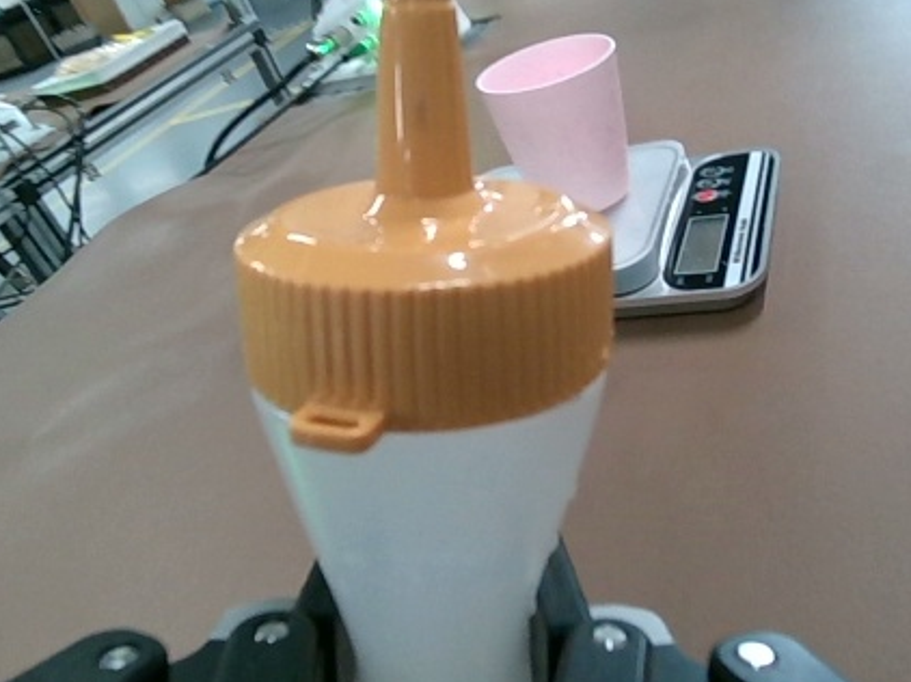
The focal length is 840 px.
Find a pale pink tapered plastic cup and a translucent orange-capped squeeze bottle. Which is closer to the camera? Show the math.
Pale pink tapered plastic cup: at (555, 102), depth ~ 41.6 cm
Translucent orange-capped squeeze bottle: at (426, 305), depth ~ 8.6 cm
Depths: 8.6 < 41.6
Answer: translucent orange-capped squeeze bottle
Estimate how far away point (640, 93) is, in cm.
70.2
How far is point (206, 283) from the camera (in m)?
0.665
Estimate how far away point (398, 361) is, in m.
0.087
